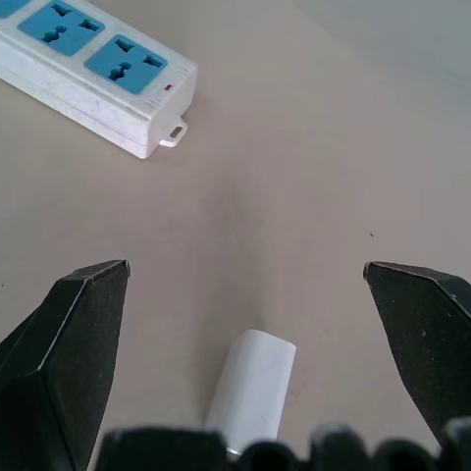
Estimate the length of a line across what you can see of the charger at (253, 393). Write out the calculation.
Actual size ≈ 3.1 cm
Edges: (218, 382), (284, 404)
Size in pixels = √((284 - 218)² + (404 - 382)²) = 70 px
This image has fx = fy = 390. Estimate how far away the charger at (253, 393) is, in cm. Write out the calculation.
Distance from the camera = focal length × actual size / size in pixels = 390 × 3.1 / 70 = 17.3 cm
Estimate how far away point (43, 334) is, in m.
0.063
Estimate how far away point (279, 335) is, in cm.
20.3
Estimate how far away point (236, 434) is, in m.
0.156
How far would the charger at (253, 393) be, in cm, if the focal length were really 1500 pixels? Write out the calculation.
Distance from the camera = focal length × actual size / size in pixels = 1500 × 3.1 / 70 = 66.4 cm
